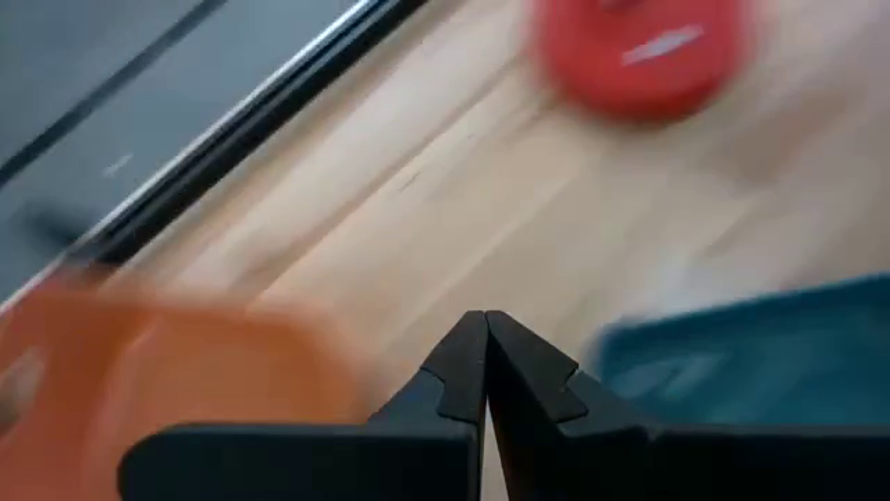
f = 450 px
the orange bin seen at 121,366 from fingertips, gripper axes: left 22.4 centimeters, then down 11.3 centimeters, then forward 15.2 centimeters
